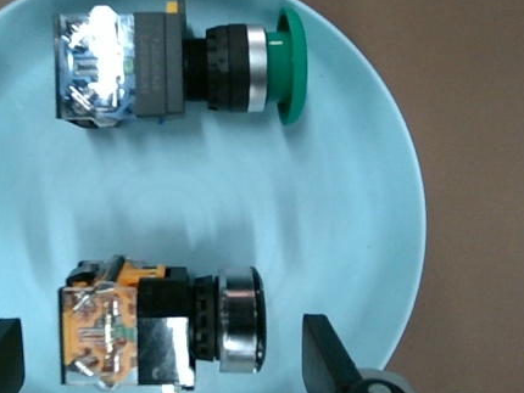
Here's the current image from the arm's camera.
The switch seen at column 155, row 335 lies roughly 1.4 cm from the fingertips.
